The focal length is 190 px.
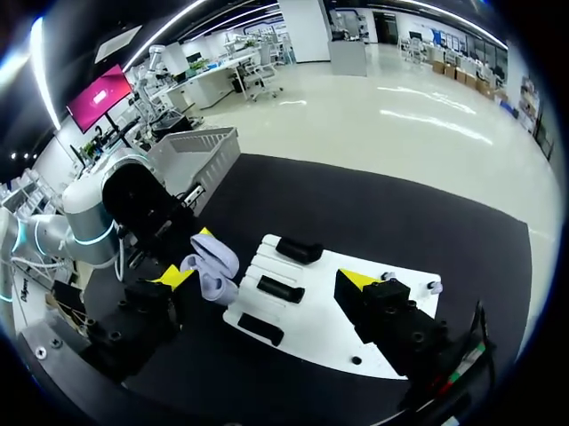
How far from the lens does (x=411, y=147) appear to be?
54.06 inches

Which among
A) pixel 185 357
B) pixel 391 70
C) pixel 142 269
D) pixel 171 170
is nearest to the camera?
pixel 185 357

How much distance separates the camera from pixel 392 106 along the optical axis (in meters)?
1.86

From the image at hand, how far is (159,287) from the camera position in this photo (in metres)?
0.07

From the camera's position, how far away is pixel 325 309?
21.5 centimetres

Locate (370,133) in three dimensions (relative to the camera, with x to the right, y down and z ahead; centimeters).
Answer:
(97.3, -74.7, 161.9)

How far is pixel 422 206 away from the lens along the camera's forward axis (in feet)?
0.84

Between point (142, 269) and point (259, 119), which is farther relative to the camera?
point (259, 119)

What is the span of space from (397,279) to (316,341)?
0.14 meters

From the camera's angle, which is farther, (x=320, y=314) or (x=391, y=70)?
(x=391, y=70)

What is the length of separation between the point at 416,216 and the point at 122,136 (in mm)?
1825

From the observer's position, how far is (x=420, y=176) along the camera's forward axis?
1.17 meters

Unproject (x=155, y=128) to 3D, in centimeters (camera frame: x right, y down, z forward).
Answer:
(-160.4, -107.3, 201.3)

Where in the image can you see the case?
(209, 261)

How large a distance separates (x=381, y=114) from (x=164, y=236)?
96.17 inches

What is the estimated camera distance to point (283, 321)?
0.22m

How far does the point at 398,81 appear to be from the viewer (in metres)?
2.39

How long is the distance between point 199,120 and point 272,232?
317.3 cm
